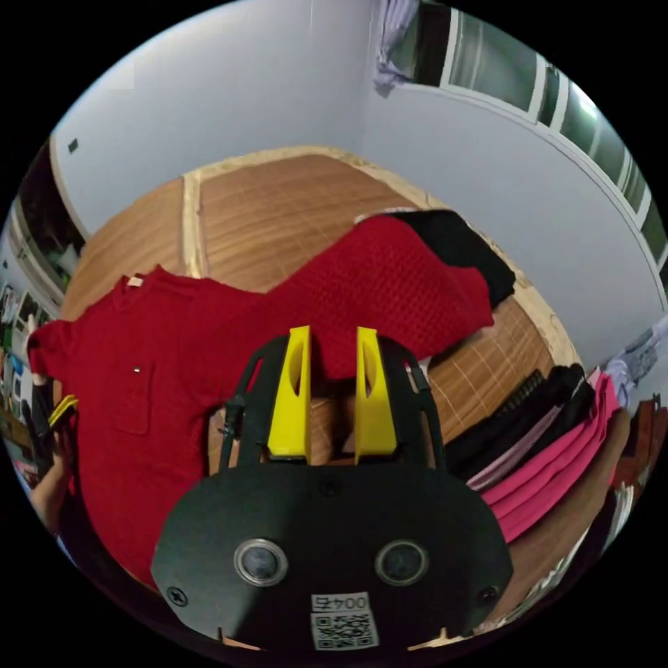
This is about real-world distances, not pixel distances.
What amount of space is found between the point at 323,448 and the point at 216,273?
39.1cm

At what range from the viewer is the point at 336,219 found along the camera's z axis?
458 millimetres

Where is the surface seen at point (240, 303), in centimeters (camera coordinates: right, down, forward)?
(-16.2, -6.1, 30.3)

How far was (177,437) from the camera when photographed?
0.690 ft

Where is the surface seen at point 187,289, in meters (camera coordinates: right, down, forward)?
(-0.297, -0.098, 0.315)

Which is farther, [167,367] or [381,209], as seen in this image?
[381,209]

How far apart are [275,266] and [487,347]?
46.0 centimetres

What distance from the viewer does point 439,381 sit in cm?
28.3

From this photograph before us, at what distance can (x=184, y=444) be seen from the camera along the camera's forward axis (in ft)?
0.680

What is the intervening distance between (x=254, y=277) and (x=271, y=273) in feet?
0.118

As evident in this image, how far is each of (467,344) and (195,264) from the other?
0.608m

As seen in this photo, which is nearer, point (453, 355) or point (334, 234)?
point (453, 355)

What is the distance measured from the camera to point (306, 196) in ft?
1.681

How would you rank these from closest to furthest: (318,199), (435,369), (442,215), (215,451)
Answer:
(215,451)
(435,369)
(442,215)
(318,199)

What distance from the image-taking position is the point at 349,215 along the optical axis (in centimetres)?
47.2

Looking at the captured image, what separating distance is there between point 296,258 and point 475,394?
432 millimetres

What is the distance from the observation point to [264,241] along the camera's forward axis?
403 mm

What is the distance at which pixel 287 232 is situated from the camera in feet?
1.382

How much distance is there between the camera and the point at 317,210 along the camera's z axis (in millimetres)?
475

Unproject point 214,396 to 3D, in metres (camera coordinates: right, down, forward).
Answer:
(-0.165, 0.078, 0.228)

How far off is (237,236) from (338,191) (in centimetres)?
37.4

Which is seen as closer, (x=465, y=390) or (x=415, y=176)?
(x=465, y=390)

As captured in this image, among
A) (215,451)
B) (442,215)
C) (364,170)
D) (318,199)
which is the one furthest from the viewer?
(364,170)
